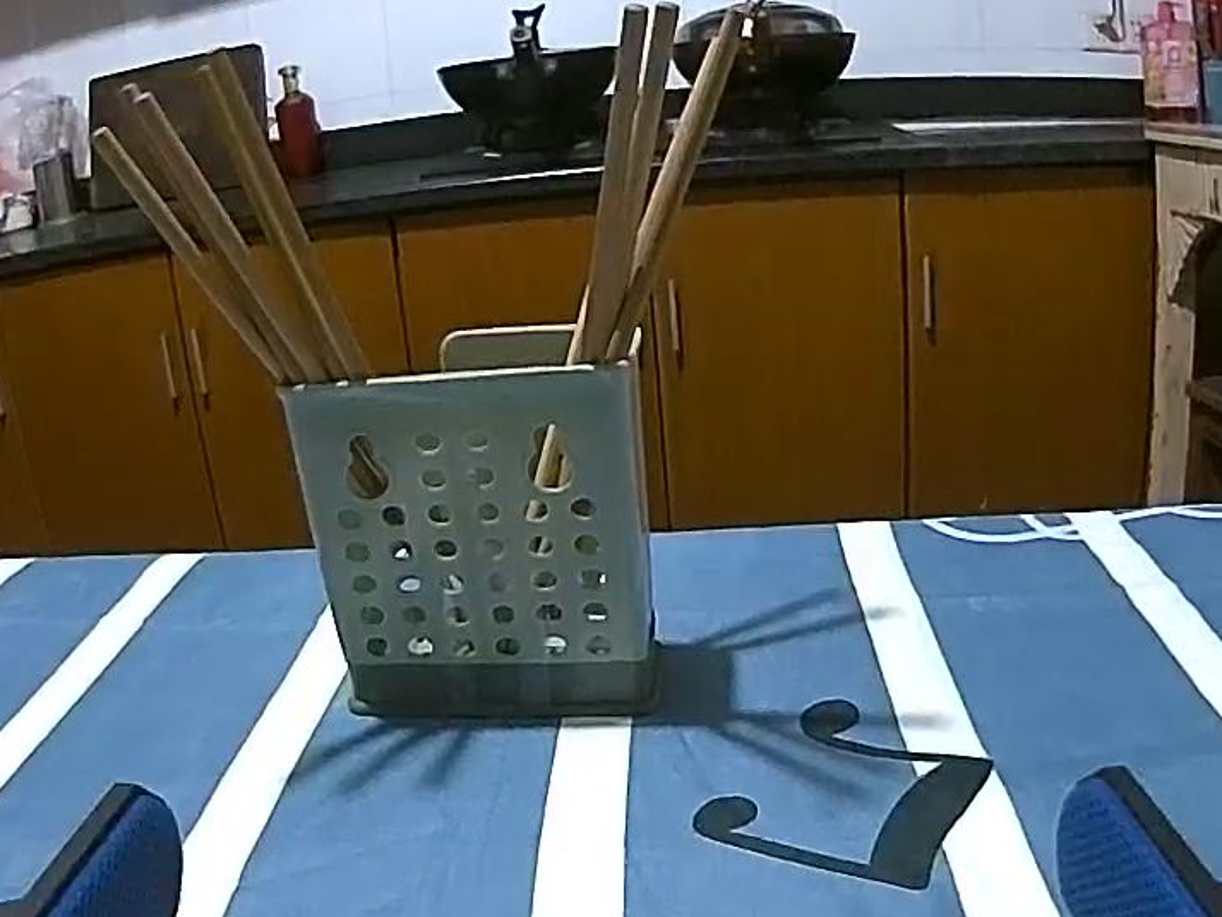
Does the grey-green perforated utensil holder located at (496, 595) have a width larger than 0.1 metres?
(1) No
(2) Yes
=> 2
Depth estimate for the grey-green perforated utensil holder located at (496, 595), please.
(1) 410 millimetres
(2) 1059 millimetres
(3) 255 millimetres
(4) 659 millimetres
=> 1
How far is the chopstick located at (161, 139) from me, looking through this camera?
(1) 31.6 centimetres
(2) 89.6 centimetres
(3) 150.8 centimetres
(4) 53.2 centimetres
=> 1
